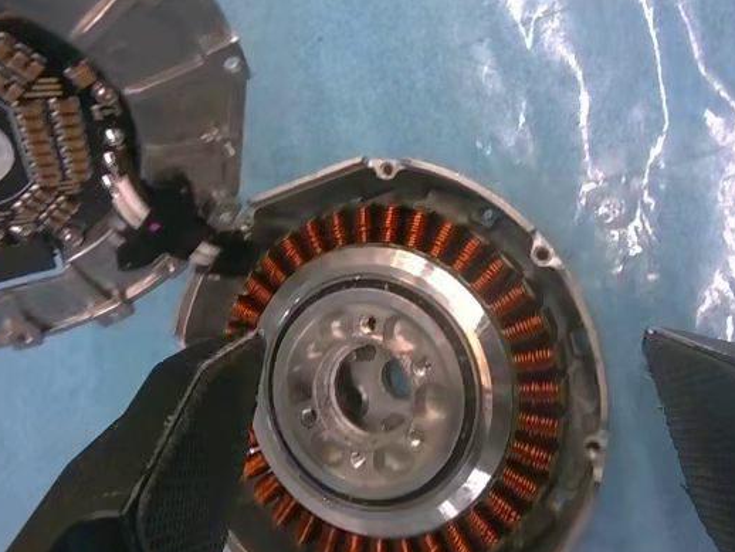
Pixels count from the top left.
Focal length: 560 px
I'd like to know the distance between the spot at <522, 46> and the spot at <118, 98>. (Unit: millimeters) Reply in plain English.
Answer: Going straight from the spot at <522, 46> to the spot at <118, 98> covers 91 millimetres.
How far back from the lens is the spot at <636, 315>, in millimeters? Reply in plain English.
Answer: The picture puts the spot at <636, 315> at a depth of 121 millimetres.
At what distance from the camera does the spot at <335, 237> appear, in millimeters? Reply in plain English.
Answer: The z-distance from the camera to the spot at <335, 237> is 120 millimetres.
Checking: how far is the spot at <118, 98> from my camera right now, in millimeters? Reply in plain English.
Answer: The spot at <118, 98> lies at roughly 97 millimetres from the camera.
